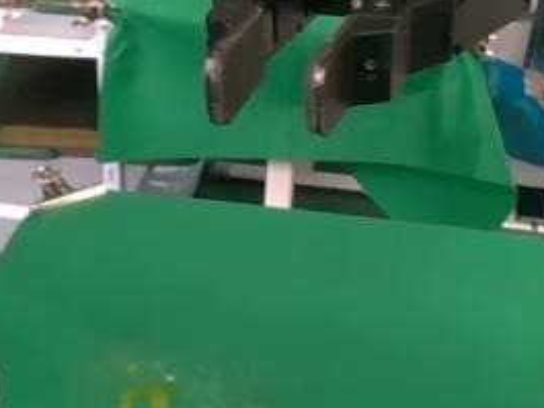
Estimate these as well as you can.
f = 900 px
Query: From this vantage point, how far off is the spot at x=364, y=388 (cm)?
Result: approx. 58.6cm
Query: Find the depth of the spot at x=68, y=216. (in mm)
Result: approx. 733mm
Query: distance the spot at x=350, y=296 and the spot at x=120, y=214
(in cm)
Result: approx. 20.7cm
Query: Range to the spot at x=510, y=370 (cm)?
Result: approx. 61.7cm
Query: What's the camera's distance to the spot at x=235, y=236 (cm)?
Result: approx. 72.9cm
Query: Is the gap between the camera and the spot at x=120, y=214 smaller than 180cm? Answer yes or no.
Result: yes
